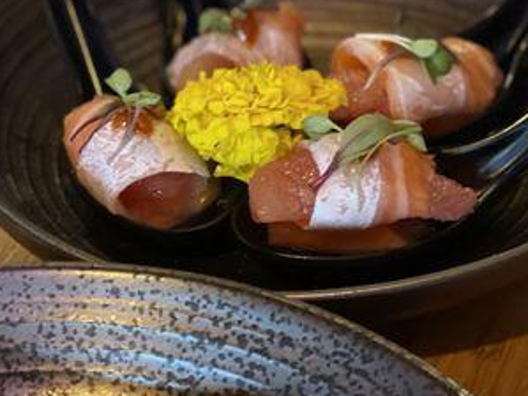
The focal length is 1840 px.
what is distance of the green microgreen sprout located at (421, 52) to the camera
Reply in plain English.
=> The distance from the camera to the green microgreen sprout located at (421, 52) is 22.4 in.
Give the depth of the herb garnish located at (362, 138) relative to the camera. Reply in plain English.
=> Looking through the camera, the herb garnish located at (362, 138) is about 20.7 in away.
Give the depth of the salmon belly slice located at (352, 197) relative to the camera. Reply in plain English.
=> The salmon belly slice located at (352, 197) sits 20.6 in from the camera.
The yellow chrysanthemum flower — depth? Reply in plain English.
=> The camera's distance to the yellow chrysanthemum flower comes out to 21.5 in.
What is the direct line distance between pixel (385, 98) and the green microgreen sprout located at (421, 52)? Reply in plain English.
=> The direct distance between pixel (385, 98) and the green microgreen sprout located at (421, 52) works out to 0.7 in.
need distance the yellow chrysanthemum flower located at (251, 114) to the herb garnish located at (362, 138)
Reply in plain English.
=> Between the yellow chrysanthemum flower located at (251, 114) and the herb garnish located at (362, 138), the distance is 1.5 in.
